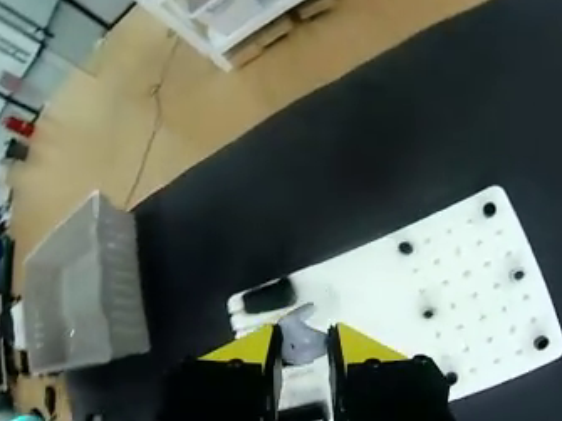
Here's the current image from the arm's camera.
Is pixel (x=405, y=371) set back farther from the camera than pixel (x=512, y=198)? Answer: no
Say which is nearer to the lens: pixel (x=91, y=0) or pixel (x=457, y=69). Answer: pixel (x=457, y=69)
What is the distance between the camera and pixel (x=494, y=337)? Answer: 23.3cm
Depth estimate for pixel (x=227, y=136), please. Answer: 158.2cm
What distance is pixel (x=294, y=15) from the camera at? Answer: 156.0cm
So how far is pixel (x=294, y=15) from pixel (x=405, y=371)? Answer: 178.5cm
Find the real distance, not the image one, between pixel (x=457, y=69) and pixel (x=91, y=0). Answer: 369.4cm
